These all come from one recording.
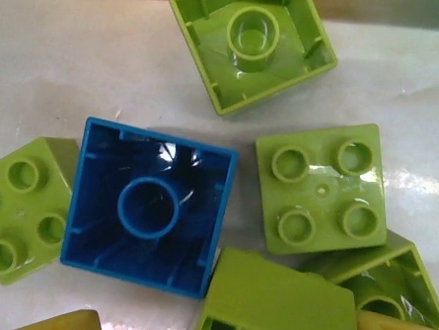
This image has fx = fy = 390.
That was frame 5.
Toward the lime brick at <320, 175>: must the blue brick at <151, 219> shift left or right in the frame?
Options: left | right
right
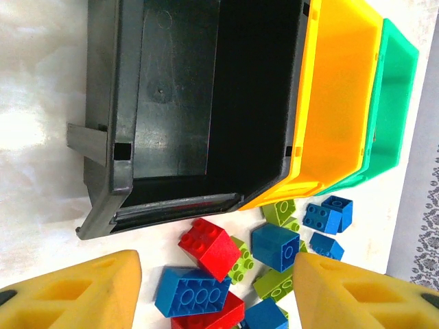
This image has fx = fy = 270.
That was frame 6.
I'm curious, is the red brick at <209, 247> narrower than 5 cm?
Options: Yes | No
Yes
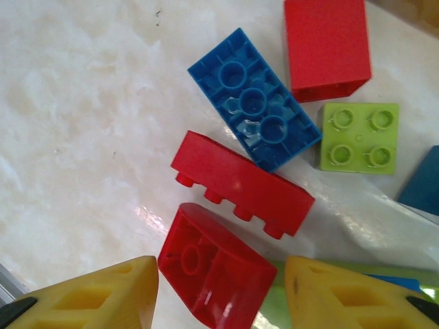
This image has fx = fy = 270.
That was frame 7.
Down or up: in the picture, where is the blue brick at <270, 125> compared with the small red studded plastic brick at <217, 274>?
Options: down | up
up
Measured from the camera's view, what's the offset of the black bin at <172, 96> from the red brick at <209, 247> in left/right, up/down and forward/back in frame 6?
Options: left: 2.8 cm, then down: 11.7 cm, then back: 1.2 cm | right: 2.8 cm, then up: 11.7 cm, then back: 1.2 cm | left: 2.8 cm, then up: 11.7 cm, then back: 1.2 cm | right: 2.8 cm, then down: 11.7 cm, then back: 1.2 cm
left: 2.8 cm, then up: 11.7 cm, then back: 1.2 cm
